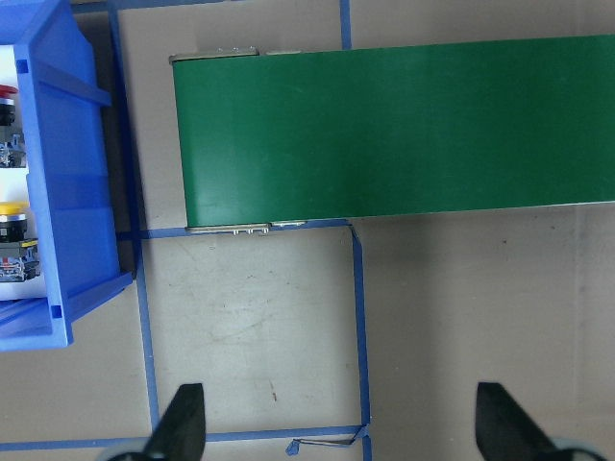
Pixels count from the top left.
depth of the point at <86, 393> 0.506 meters
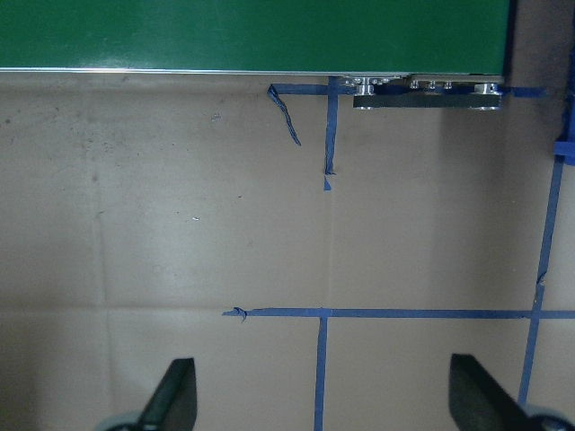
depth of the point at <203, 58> 0.343 meters
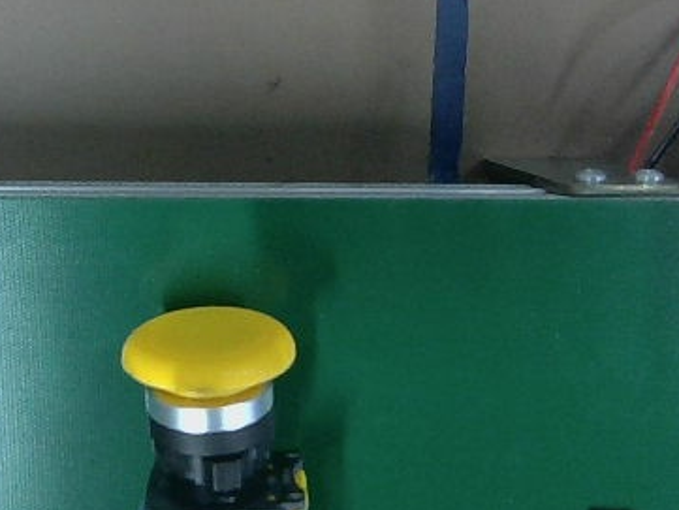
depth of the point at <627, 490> 0.237 meters
